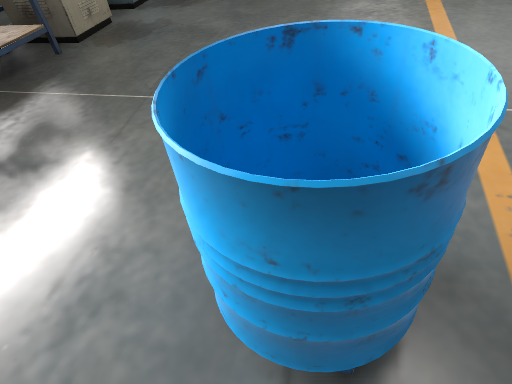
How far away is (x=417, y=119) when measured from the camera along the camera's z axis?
839 millimetres

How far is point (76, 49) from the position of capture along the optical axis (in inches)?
122.51

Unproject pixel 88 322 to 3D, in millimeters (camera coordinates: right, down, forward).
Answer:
(-540, 420, 1102)

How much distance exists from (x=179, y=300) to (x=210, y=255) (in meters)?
0.539

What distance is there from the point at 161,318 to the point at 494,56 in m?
2.469

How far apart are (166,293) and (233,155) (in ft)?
1.723

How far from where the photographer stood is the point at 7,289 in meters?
1.230

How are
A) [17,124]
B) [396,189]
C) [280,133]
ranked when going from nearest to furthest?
1. [396,189]
2. [280,133]
3. [17,124]

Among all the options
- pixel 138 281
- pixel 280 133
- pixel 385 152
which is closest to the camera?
pixel 385 152

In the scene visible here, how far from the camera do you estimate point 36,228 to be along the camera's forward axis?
1446mm

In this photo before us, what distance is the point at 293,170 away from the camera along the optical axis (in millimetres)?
1167

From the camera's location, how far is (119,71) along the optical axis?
8.612 ft

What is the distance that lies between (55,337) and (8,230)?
63.9 centimetres

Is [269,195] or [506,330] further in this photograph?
[506,330]

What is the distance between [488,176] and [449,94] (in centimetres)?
88.3

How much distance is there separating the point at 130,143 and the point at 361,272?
161.3 centimetres

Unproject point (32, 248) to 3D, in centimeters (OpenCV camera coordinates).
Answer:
(-89.1, 22.5, 136.4)

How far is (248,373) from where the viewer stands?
0.940 m

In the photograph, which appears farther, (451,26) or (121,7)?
(121,7)

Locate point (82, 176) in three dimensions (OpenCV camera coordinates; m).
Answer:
(-0.854, -0.076, 1.683)

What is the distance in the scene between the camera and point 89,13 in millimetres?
3299

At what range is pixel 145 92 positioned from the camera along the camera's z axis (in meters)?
2.307

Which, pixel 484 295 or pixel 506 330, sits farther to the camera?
pixel 484 295
